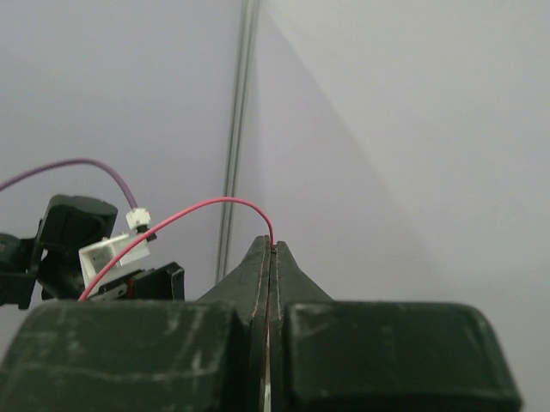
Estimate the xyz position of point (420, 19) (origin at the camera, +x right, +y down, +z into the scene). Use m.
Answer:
(0.260, -0.336, 0.600)

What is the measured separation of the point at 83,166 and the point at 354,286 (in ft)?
2.158

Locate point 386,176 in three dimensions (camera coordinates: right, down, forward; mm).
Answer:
(224, -60, 685)

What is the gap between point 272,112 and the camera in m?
0.874

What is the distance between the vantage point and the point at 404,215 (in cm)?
67.0

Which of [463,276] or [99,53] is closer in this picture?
[463,276]

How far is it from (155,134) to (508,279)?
79.4 cm

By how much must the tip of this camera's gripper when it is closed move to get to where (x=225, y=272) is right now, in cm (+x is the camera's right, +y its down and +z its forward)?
(-16.3, 20.1, 95.5)

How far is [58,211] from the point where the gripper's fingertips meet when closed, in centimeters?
30.5

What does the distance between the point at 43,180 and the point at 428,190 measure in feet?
2.507

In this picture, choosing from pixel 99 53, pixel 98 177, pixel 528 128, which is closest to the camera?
pixel 528 128

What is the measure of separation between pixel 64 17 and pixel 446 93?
0.730 meters

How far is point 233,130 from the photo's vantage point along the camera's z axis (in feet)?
3.168

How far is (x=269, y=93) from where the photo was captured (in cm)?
87.2

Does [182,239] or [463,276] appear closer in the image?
[463,276]

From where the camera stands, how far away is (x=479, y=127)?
56.0 centimetres

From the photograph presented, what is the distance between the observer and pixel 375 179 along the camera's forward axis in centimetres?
70.2

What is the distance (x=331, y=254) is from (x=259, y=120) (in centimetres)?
40.5

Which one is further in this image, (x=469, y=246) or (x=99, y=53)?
(x=99, y=53)

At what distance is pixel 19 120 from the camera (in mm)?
641

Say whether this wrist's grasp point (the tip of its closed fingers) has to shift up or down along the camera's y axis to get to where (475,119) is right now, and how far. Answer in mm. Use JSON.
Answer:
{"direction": "up", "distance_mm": 163}

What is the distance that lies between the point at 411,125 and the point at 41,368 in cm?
68.7

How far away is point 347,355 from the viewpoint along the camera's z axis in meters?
0.031

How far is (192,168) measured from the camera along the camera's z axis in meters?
0.920

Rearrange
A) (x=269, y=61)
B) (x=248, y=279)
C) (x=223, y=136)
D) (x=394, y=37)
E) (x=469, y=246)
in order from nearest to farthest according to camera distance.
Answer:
(x=248, y=279)
(x=469, y=246)
(x=394, y=37)
(x=269, y=61)
(x=223, y=136)

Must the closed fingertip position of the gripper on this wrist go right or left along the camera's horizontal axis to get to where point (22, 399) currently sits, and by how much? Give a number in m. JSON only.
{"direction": "left", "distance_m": 0.019}

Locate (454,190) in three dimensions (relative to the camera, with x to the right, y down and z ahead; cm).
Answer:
(31.9, -2.8, 60.0)
